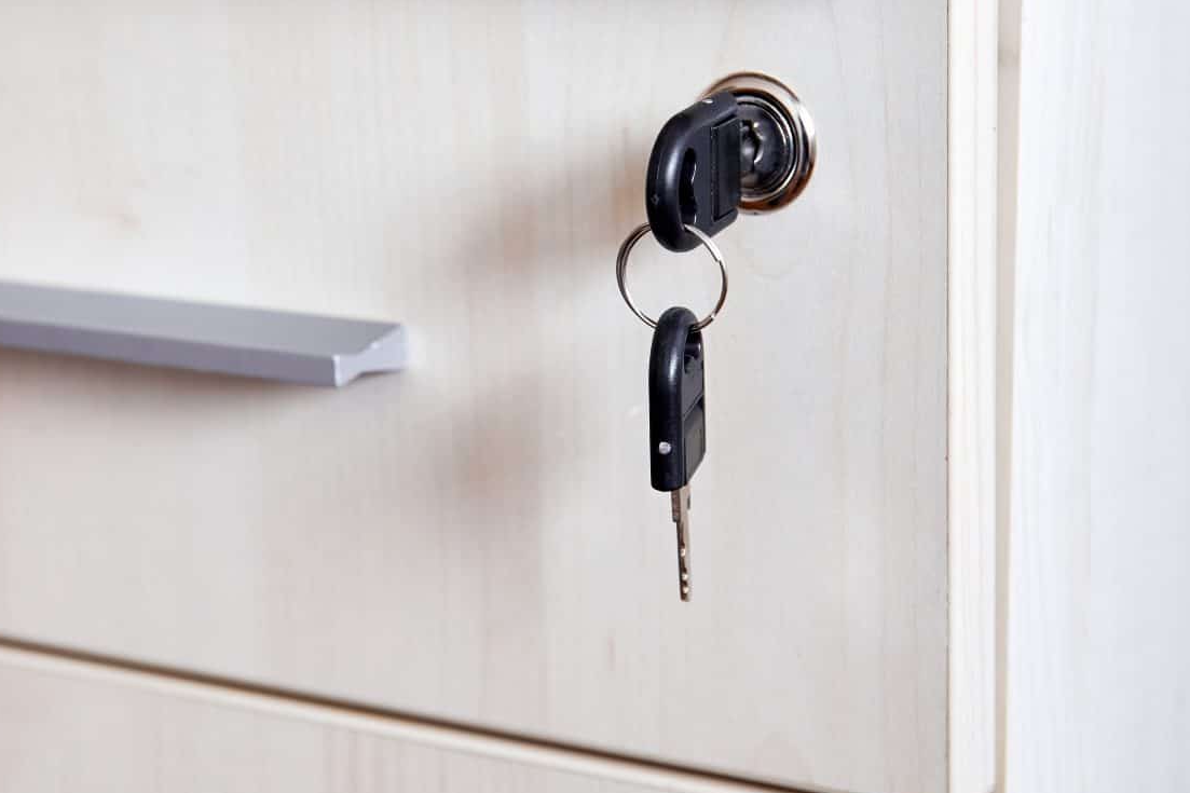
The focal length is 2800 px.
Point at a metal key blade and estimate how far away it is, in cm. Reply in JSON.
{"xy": [682, 536], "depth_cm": 45.1}
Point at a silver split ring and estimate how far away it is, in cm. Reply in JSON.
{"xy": [626, 263], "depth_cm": 46.3}
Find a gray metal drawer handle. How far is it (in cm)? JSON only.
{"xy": [82, 325], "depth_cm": 50.3}
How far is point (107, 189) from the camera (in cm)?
51.7
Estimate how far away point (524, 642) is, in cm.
49.4
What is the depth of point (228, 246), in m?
0.505
